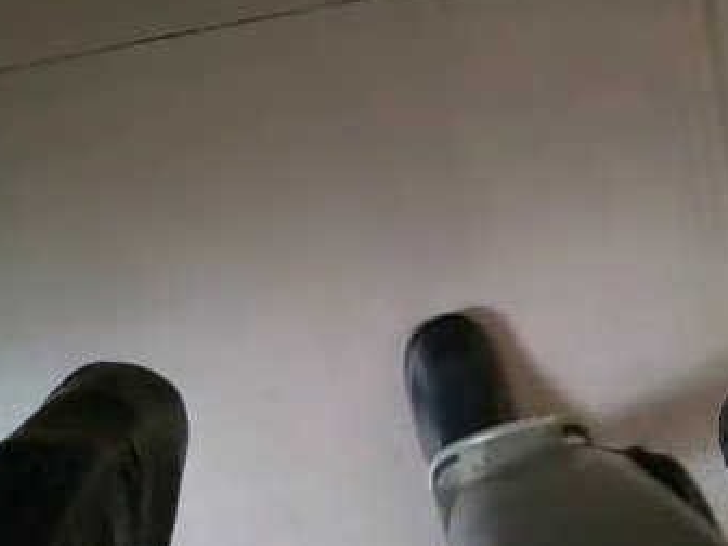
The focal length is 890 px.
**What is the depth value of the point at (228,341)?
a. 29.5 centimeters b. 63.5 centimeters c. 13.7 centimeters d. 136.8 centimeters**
b. 63.5 centimeters

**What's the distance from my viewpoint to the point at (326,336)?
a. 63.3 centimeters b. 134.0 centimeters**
a. 63.3 centimeters

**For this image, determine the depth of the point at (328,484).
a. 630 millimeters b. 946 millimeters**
a. 630 millimeters

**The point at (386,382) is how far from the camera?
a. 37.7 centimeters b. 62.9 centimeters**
b. 62.9 centimeters

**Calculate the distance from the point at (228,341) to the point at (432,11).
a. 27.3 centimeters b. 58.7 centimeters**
a. 27.3 centimeters

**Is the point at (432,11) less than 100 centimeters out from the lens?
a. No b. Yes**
b. Yes

